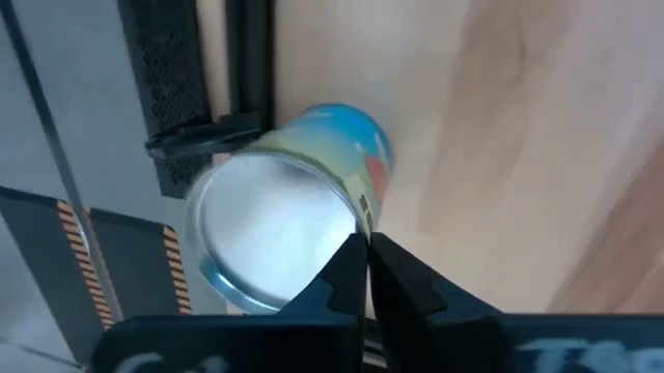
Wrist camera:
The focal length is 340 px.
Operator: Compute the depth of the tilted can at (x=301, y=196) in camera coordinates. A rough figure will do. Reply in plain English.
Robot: Around 0.13 m.
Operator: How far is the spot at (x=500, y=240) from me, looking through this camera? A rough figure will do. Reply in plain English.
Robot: Approximately 0.20 m.
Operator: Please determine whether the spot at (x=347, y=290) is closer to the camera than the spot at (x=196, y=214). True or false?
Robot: true
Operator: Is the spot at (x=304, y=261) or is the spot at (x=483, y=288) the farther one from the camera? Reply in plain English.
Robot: My answer is the spot at (x=483, y=288).
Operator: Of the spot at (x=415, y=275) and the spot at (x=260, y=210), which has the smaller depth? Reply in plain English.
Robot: The spot at (x=415, y=275) is nearer the lens.
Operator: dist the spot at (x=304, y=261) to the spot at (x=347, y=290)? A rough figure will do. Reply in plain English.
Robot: The distance is about 0.07 m.
